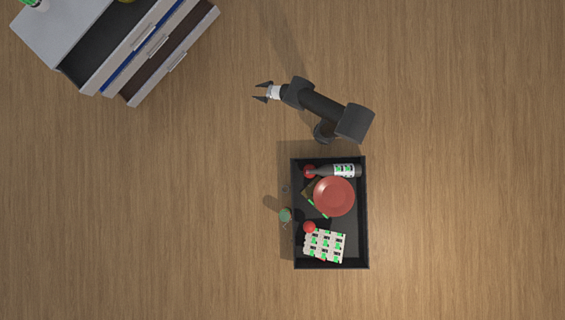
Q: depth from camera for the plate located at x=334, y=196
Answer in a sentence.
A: The plate located at x=334, y=196 has a depth from the camera of 1.55 meters.
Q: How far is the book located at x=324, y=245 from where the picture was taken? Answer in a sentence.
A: The camera is separated from the book located at x=324, y=245 by 1.51 meters.
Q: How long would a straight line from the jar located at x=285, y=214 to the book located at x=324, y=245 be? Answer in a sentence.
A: The 3D distance between the jar located at x=285, y=214 and the book located at x=324, y=245 comes to 0.26 meters.
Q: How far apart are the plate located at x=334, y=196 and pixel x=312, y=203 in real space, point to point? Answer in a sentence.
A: Measured point to point, the plate located at x=334, y=196 and pixel x=312, y=203 are 0.15 meters apart.
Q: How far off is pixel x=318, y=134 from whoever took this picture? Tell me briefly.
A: The camera's distance to pixel x=318, y=134 comes out to 1.47 meters.
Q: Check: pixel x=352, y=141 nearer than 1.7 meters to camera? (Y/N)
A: Y
